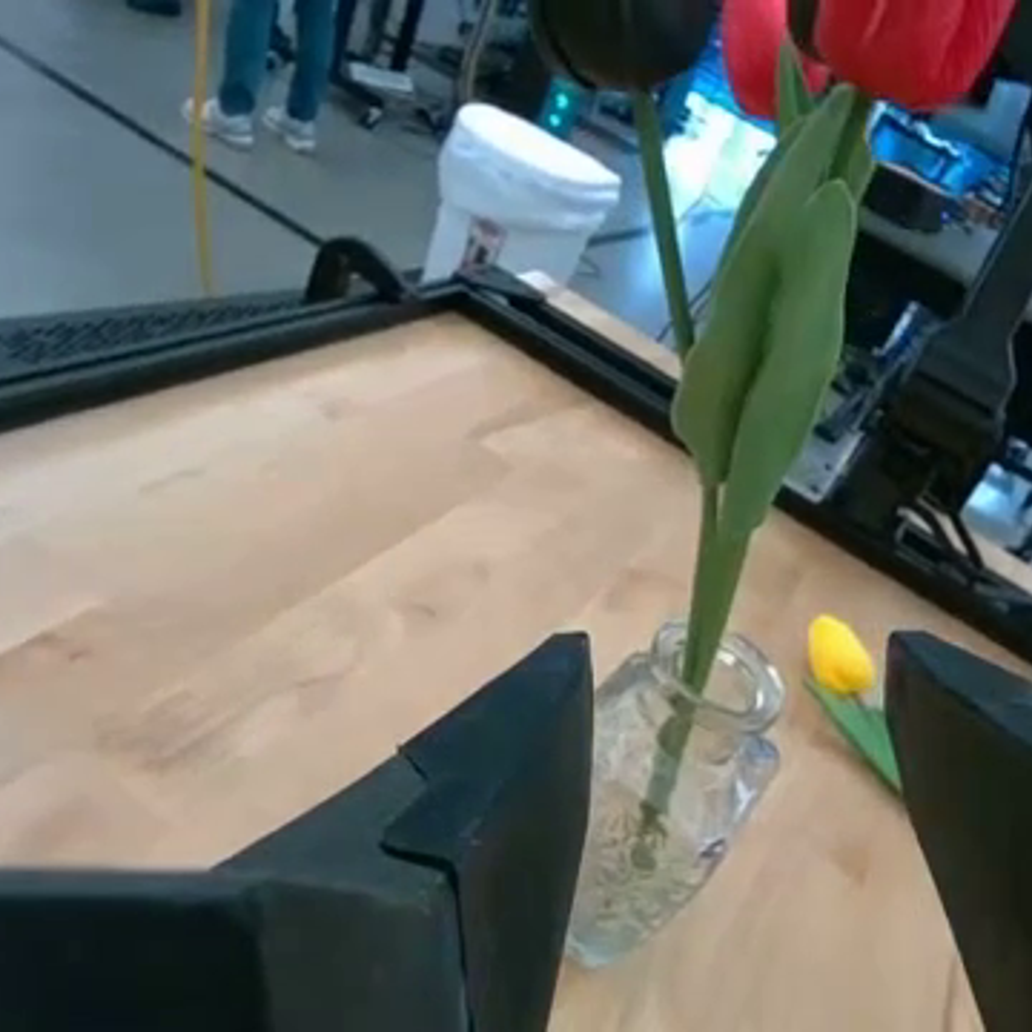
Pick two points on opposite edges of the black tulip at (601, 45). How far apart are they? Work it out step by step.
True size: about 2.9 cm
Opposite edges: (540, 45), (703, 45)
Size in pixels = 703 - 540 = 163 px
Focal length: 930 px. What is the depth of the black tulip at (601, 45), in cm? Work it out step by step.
Depth = focal length * true size / size in pixels = 930 * 2.9 / 163 = 16.5 cm
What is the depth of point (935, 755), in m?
0.089
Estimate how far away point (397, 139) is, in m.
4.303
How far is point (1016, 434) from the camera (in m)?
1.139
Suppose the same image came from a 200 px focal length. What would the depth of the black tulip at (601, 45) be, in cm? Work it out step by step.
Depth = focal length * true size / size in pixels = 200 * 2.9 / 163 = 3.6 cm
